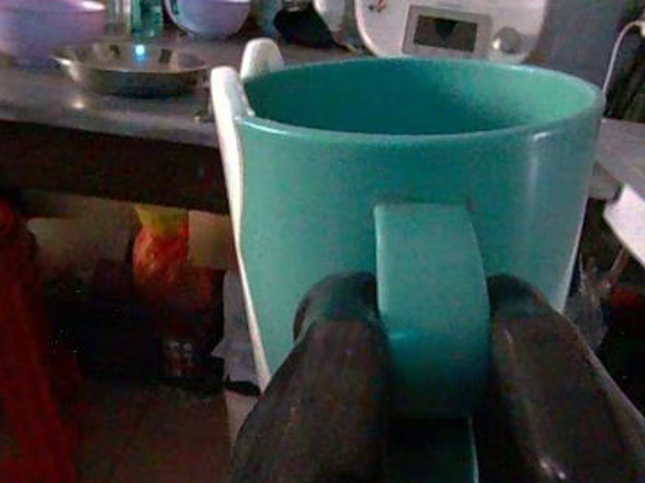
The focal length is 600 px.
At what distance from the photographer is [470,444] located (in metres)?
0.08

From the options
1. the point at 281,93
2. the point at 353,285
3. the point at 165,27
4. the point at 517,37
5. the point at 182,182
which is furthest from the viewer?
the point at 165,27

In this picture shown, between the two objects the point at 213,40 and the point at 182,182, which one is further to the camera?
the point at 213,40

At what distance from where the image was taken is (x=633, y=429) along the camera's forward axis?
2.33 inches

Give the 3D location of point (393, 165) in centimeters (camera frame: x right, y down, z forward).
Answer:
(1.1, -1.1, 9.0)

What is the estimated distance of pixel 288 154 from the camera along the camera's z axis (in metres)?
0.10

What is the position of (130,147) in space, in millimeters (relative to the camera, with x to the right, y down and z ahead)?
(-178, -87, 578)

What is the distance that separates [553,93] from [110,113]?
50.7 cm

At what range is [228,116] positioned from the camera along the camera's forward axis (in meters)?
0.11

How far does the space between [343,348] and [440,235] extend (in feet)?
0.08

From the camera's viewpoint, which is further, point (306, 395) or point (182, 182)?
point (182, 182)

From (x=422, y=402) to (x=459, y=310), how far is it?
1.3cm

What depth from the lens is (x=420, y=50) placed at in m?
0.88

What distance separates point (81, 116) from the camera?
57.4cm

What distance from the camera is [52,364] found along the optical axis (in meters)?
1.00

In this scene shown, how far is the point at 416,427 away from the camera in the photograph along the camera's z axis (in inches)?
3.16

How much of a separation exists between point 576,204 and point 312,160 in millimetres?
56

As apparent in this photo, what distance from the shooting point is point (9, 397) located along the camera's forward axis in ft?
3.04

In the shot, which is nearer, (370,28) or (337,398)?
(337,398)

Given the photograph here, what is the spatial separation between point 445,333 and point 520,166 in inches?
1.48

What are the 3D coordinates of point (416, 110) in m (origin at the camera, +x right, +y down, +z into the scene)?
(0.027, -0.038, 0.174)

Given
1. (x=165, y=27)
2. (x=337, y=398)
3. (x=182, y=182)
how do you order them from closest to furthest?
(x=337, y=398) → (x=182, y=182) → (x=165, y=27)

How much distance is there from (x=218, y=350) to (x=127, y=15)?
52.4 cm
